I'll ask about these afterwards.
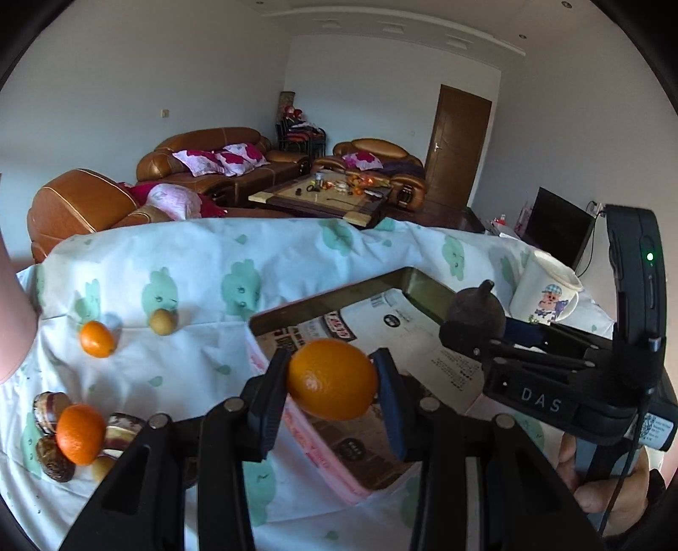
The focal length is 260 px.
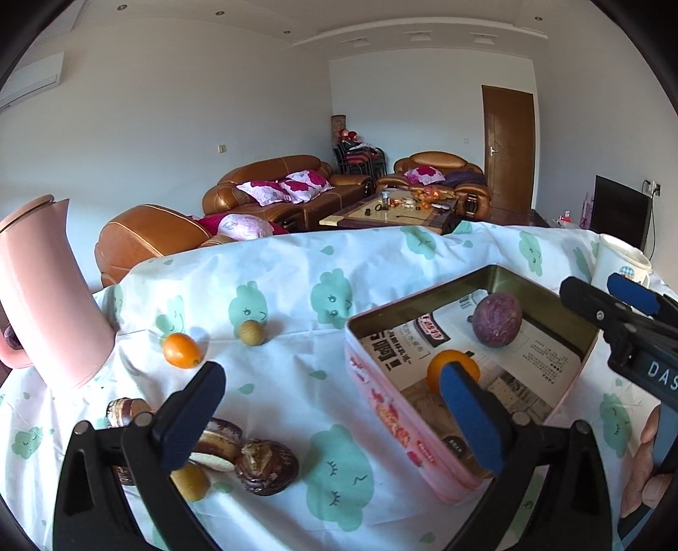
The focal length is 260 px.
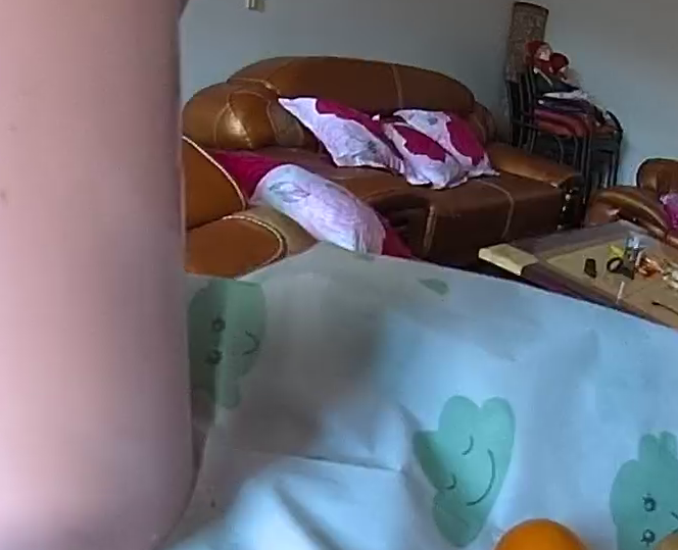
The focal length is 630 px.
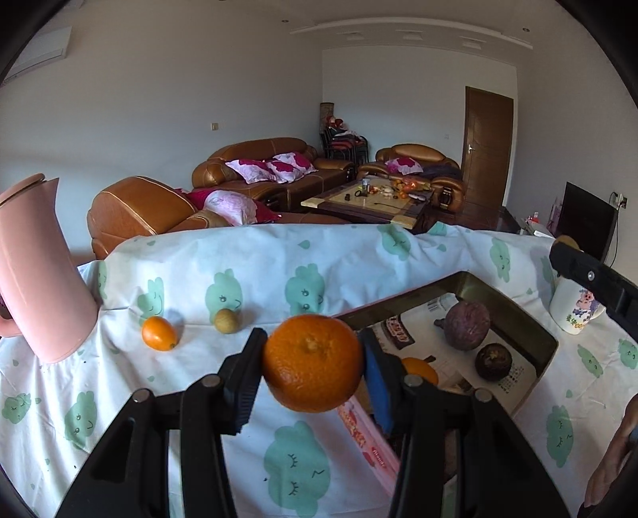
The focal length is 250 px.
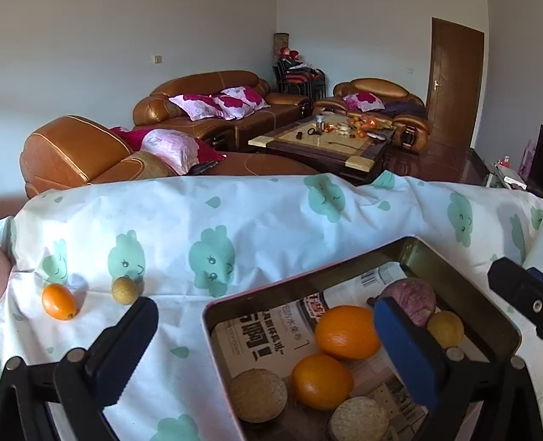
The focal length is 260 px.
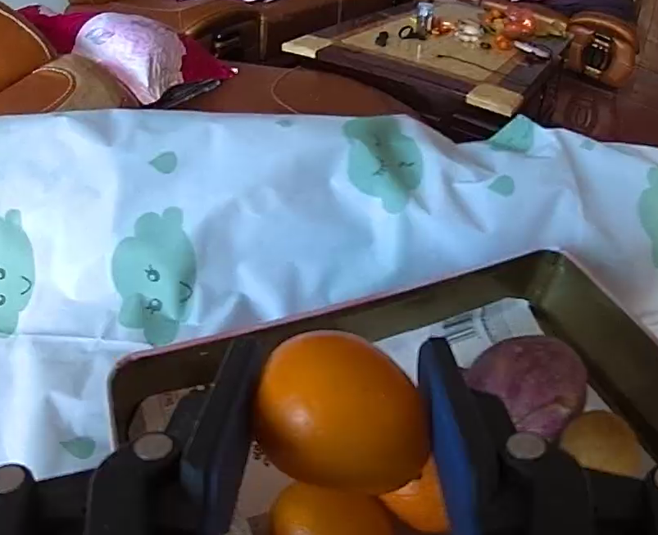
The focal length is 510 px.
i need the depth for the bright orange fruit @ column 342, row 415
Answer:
3.7 inches
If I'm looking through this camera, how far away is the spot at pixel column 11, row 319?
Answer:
8.7 inches
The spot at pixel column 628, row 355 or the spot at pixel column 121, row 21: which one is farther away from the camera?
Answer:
the spot at pixel column 121, row 21
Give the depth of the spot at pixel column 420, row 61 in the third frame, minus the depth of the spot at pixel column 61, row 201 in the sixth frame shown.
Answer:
133.3 inches
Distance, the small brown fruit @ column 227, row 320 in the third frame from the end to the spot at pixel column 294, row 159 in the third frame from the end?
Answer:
118.0 inches
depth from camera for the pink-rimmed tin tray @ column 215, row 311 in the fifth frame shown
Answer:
6.4 inches
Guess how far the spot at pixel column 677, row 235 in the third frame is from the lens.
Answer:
122.0 inches
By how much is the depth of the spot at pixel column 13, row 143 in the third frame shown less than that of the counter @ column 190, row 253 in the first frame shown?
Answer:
4.8 inches
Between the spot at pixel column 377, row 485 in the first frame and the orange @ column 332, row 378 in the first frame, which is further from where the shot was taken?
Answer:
the spot at pixel column 377, row 485 in the first frame
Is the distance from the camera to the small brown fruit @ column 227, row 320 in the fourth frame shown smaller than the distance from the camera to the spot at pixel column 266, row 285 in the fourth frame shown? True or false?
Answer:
true
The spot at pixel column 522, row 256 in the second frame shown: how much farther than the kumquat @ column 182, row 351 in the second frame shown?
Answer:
2.6 inches
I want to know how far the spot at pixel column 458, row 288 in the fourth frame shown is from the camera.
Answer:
10.2 inches
